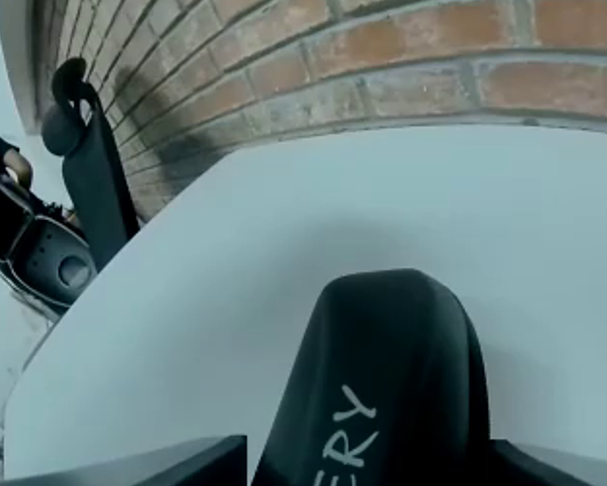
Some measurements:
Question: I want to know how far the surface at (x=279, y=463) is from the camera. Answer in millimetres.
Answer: approx. 81 mm

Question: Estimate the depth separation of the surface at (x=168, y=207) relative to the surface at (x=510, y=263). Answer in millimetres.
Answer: approx. 379 mm

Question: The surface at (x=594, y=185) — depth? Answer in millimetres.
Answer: approx. 153 mm

